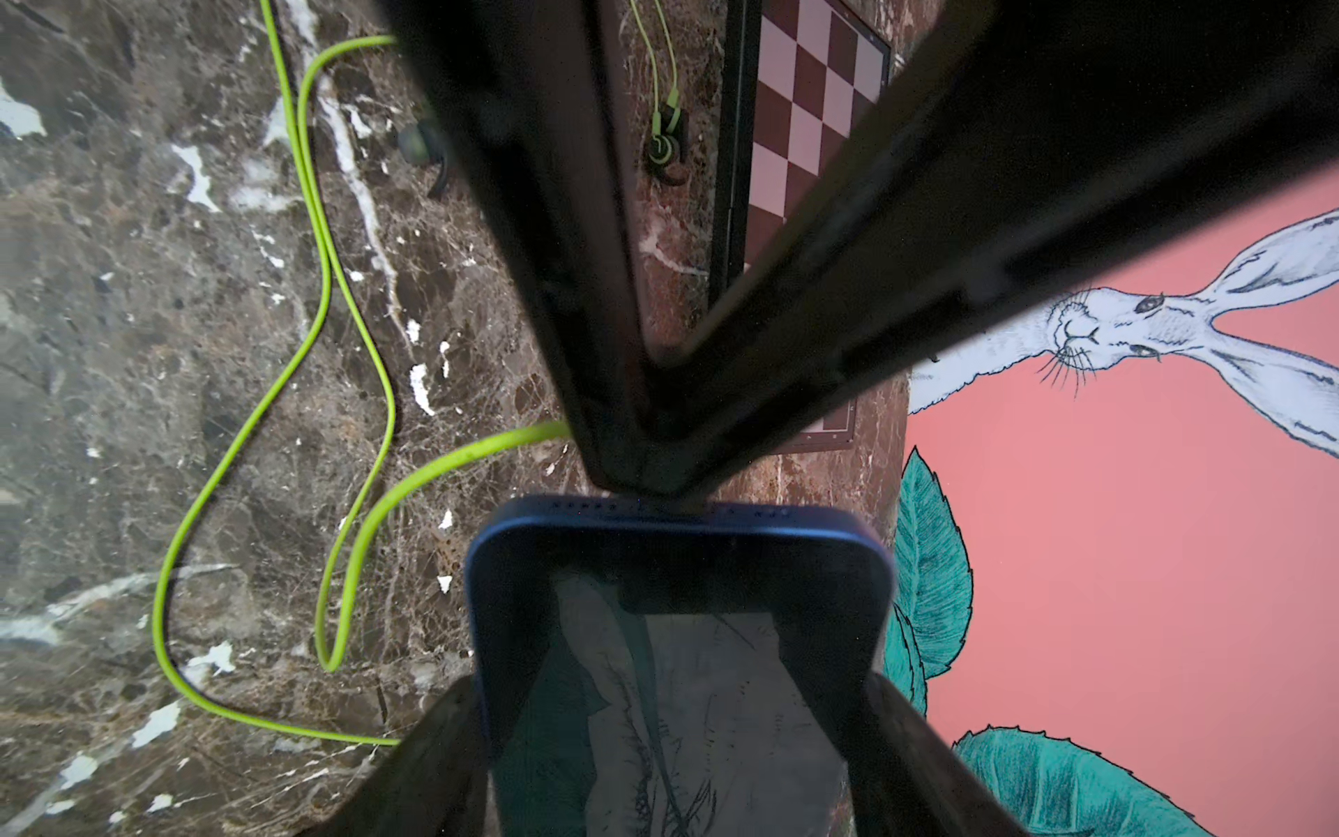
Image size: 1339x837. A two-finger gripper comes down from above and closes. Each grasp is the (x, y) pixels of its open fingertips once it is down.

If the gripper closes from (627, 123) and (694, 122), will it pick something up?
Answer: Yes

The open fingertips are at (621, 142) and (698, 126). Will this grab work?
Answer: Yes

